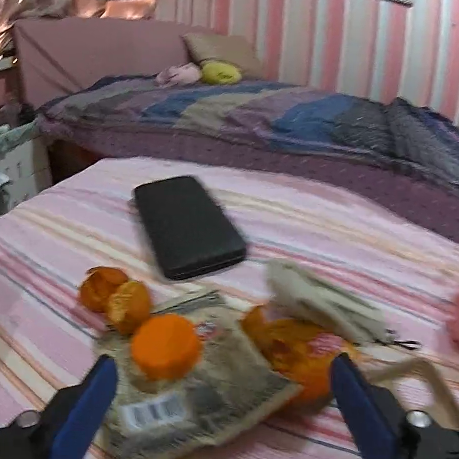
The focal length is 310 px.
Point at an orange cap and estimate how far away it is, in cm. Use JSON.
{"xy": [166, 345], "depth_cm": 16.5}
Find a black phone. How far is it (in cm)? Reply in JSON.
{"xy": [186, 225], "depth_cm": 28.6}
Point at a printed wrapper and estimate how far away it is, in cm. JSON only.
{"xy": [191, 408], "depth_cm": 14.7}
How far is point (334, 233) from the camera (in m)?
0.292
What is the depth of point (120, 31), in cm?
142.5
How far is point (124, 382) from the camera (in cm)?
16.1
